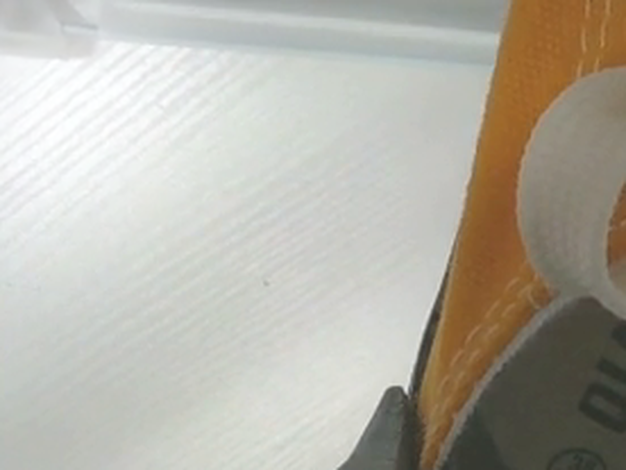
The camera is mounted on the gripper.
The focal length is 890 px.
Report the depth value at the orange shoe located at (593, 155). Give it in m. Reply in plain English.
Roughly 0.087 m.
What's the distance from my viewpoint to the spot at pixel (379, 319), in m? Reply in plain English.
I'd estimate 0.343 m.
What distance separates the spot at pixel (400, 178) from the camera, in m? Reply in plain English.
The spot at pixel (400, 178) sits about 0.331 m away.
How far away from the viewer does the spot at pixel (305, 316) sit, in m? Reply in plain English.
Depth: 0.344 m.
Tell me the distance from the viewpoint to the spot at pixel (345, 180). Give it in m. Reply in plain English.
About 0.332 m from the camera.
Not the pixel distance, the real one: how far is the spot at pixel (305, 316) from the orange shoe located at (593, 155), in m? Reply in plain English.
0.262 m
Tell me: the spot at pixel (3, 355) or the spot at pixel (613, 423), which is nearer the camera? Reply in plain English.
It's the spot at pixel (613, 423).
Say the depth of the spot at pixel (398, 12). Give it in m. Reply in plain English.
0.175 m.
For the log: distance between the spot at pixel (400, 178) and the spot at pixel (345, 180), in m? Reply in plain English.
About 0.020 m.
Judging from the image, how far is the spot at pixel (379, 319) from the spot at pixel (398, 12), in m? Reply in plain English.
Around 0.184 m.
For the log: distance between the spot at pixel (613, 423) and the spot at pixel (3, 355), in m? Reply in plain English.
About 0.281 m, straight-line.
